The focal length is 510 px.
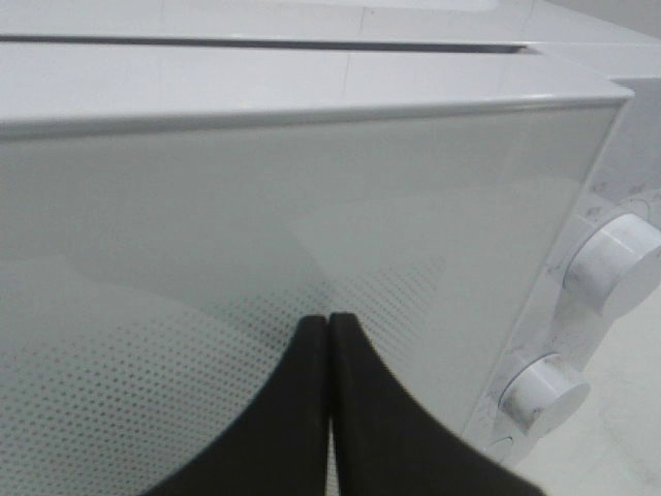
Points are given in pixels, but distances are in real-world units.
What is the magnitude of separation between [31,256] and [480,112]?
9.3 centimetres

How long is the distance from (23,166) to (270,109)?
0.040 m

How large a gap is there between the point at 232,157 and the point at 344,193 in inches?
1.06

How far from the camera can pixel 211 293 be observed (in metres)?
0.105

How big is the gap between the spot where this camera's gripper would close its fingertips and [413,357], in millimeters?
44

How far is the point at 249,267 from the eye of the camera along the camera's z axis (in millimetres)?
106

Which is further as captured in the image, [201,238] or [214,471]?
[201,238]

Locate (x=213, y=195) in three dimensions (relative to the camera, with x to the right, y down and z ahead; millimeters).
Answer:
(-21, -5, 94)

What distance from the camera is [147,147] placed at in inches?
3.32

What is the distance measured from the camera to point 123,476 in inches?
4.70

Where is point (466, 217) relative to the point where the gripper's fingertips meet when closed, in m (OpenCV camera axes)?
(0.036, -0.034, 0.012)

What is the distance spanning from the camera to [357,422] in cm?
7.5

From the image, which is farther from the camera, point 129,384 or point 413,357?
point 413,357

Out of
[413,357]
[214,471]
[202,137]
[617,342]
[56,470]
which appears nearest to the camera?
[214,471]

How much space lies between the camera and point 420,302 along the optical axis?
0.468ft

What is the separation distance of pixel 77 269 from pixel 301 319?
4.7 cm

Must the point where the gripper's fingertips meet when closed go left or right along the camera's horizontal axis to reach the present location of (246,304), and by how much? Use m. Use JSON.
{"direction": "left", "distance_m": 0.018}

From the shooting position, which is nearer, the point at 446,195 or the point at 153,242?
the point at 153,242

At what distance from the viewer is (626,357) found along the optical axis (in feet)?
1.363

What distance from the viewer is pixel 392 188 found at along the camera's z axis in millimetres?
114

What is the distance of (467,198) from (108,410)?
0.095 meters

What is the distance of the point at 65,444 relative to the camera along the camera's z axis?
0.107 metres

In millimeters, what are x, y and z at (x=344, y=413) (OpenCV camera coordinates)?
(2, 29, 80)

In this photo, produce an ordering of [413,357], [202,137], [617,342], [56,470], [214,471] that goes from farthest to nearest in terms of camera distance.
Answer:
[617,342] → [413,357] → [56,470] → [202,137] → [214,471]

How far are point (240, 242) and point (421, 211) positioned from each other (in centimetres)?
4.6

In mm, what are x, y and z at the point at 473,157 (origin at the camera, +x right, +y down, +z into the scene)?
(34, -16, 121)

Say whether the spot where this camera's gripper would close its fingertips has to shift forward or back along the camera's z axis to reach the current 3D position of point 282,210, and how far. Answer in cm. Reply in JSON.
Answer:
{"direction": "back", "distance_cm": 1.8}
